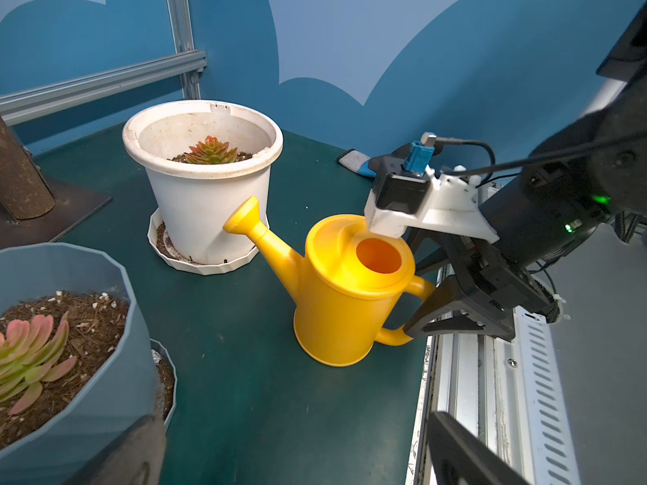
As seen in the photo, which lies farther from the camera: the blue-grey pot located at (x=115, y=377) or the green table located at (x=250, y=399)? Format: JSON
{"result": "green table"}
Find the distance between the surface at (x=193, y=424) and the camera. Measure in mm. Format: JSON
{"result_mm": 218}
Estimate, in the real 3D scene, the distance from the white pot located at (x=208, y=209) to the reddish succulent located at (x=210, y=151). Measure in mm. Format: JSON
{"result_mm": 67}
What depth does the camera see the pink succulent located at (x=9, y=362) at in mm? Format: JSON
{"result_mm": 139}
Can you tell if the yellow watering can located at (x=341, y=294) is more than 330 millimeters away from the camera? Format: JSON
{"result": false}
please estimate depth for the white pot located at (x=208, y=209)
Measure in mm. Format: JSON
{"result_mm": 277}
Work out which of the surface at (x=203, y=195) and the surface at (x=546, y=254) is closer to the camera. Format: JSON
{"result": "surface at (x=546, y=254)"}
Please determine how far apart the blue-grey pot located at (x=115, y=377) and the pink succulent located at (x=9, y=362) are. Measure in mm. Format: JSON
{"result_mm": 73}
